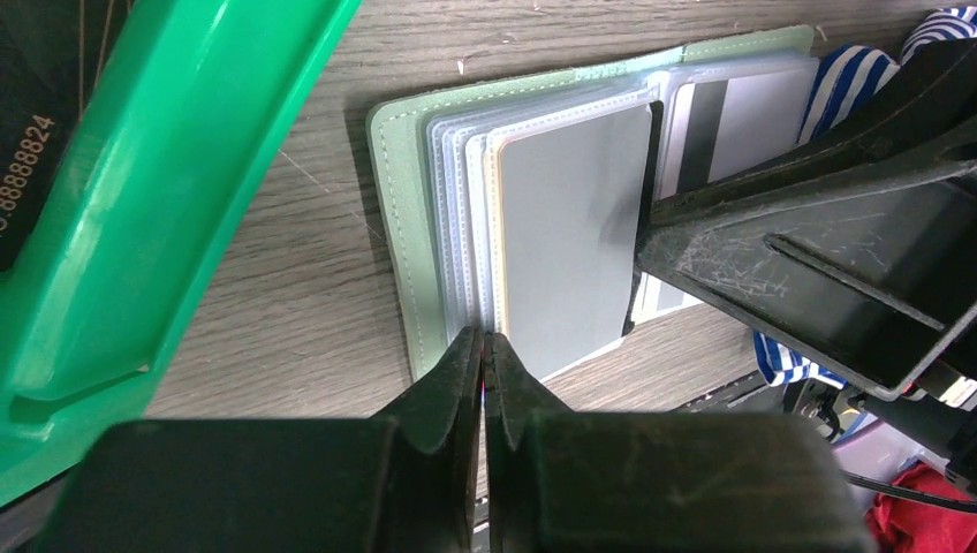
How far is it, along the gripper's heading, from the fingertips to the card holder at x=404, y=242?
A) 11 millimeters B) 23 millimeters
A) 11 millimeters
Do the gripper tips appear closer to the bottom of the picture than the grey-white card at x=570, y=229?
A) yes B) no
A) yes
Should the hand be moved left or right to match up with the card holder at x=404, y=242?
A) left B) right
A) left
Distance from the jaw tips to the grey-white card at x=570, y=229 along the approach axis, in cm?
2.3 centimeters
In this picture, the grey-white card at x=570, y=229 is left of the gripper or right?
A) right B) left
A) right
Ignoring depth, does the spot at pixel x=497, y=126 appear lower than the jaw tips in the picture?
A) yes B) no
B) no
